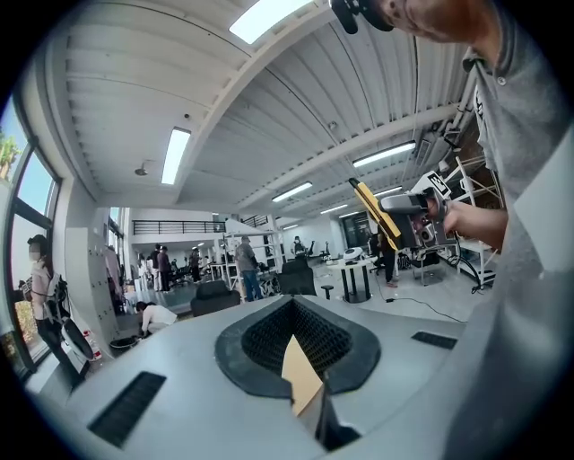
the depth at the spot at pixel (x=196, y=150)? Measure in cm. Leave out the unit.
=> 150.8
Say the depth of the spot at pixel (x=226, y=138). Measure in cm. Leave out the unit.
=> 168.8
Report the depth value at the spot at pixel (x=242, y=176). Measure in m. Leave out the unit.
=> 2.822
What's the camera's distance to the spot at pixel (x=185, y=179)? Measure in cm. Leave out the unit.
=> 204.6
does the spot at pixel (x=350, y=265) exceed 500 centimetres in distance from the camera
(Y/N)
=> N
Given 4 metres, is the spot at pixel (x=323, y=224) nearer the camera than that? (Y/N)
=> N
